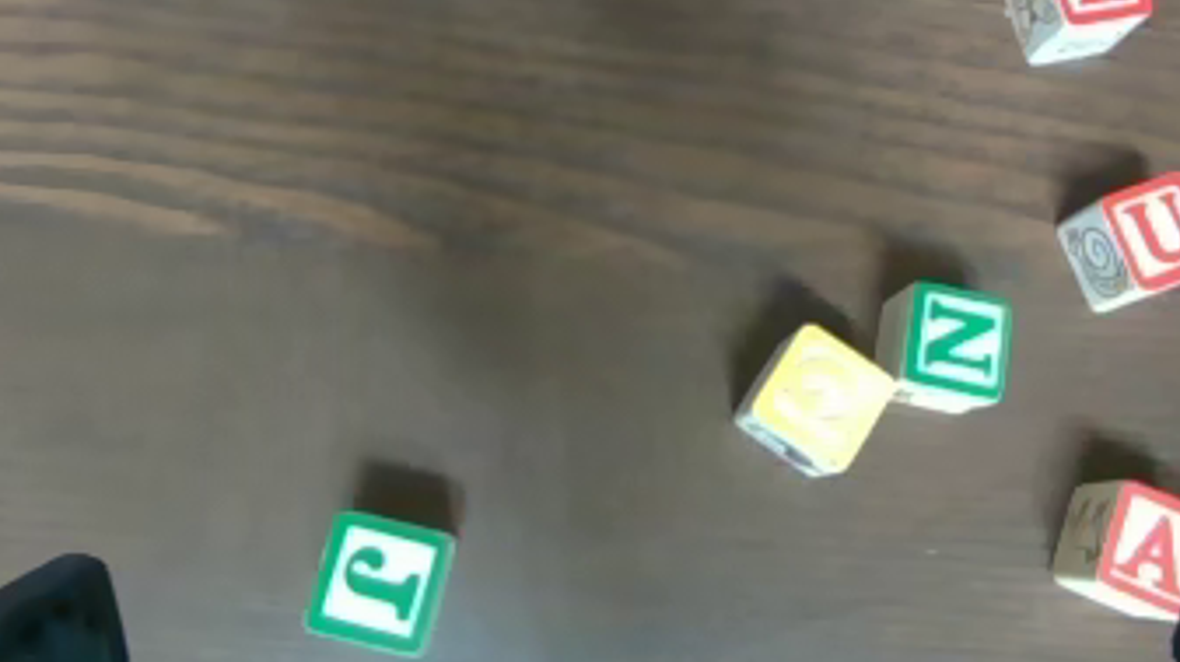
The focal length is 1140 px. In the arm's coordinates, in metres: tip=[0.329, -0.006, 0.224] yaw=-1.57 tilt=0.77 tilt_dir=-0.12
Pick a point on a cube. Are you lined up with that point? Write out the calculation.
Cube: at (1136, 544)
Where the gripper would land, going straight down: (543, 593)
Offset right in the image: about 0.157 m
Offset up in the image: about 0.014 m
Image right, in the arm's axes = (cos(yaw), sin(yaw)) = (cos(-1.57), sin(-1.57)) = (0.001, -1.000)
Image up, in the arm's axes = (-sin(yaw), cos(yaw)) = (1.000, 0.001)
Move = offset right * image right + offset up * image up = 0.157 * (0.001, -1.000) + 0.014 * (1.000, 0.001) = (0.014, -0.157) m
Target = tip + move = (0.329, -0.006) + (0.014, -0.157) = (0.343, -0.163) m
Length of the move = sqrt(0.014^2 + (-0.157)^2) = 0.158 m
Lined up (within 0.02 m)? 0.158 >= 0.02, so no
